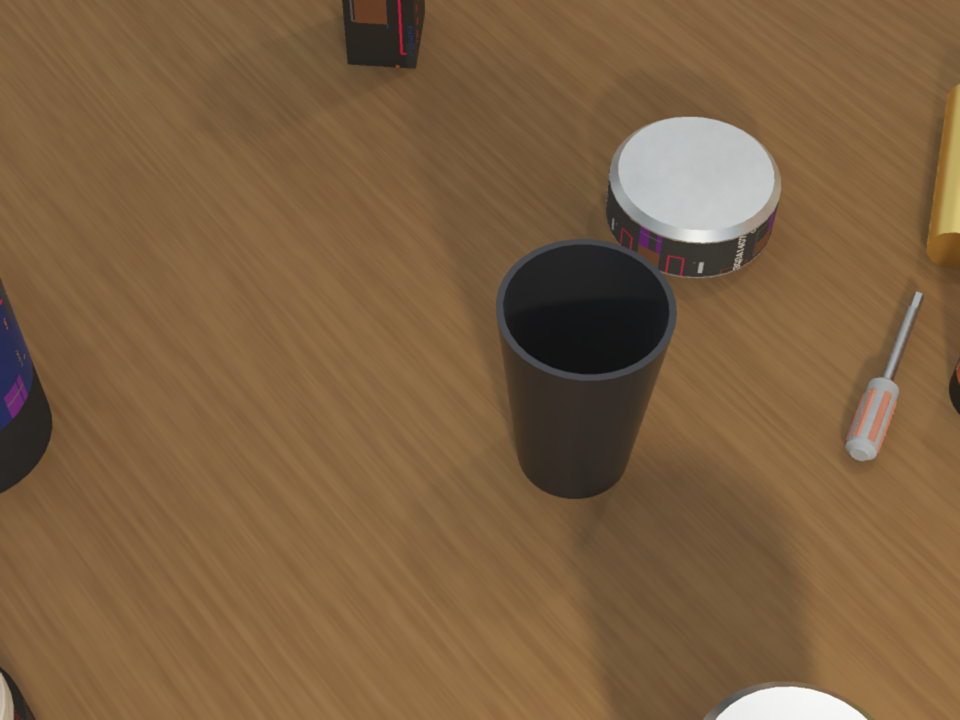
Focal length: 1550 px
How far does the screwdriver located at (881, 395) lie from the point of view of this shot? 28.0 inches.
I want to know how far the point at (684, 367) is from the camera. 29.1 inches.
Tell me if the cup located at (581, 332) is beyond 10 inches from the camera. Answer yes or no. Yes.
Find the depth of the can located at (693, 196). 29.8 inches.
